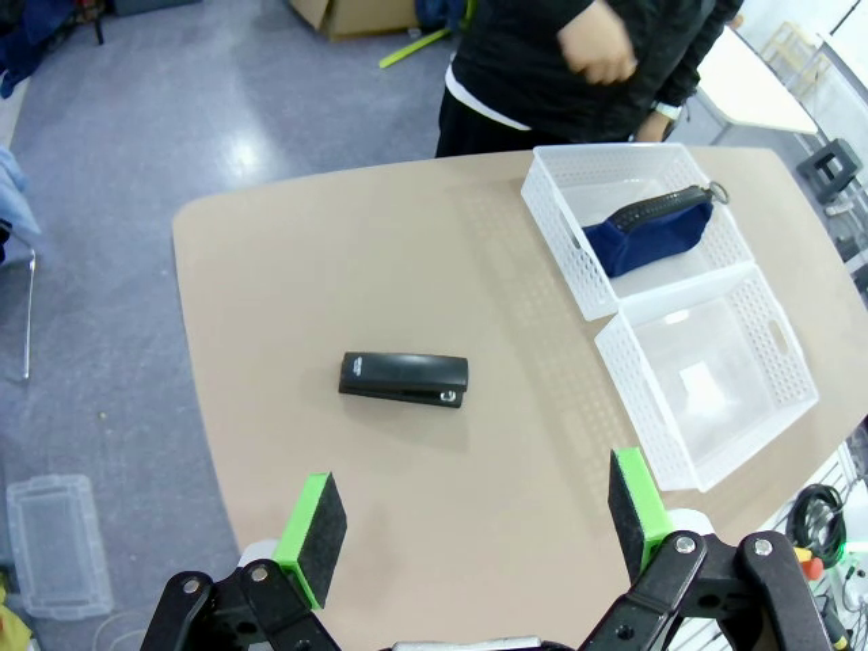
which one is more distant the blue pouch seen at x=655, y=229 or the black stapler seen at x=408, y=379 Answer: the blue pouch
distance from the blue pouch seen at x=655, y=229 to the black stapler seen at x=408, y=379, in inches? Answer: around 14.6 inches
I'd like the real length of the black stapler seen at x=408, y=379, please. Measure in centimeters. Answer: around 11.2 centimeters
